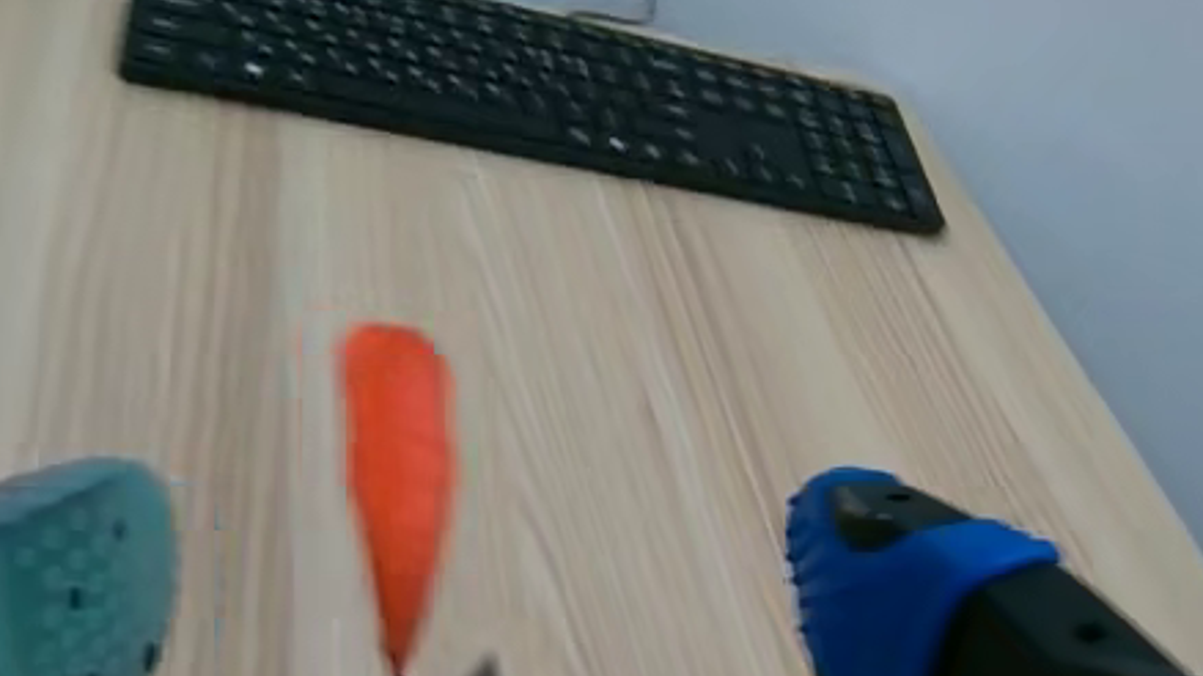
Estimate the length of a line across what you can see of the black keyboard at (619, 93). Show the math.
Real span ≈ 40.7 cm
Endpoints: (134, 0), (914, 151)
Span in pixels = √((914 - 134)² + (151 - 0)²) = 794 px
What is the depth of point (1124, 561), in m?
0.453
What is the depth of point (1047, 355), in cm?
54.3
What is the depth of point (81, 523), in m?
0.102
